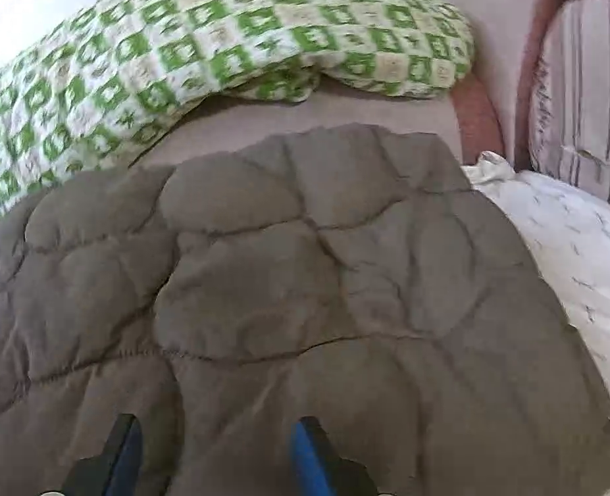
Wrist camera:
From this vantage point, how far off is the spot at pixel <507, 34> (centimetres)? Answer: 55.3 centimetres
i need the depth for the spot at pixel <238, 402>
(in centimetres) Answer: 15.1 centimetres
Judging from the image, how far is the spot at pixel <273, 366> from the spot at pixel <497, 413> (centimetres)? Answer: 10.0 centimetres
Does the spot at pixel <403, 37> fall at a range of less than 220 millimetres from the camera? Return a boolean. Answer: false
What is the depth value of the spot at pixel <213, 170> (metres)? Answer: 0.274 metres
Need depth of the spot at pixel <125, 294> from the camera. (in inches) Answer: 7.3 inches
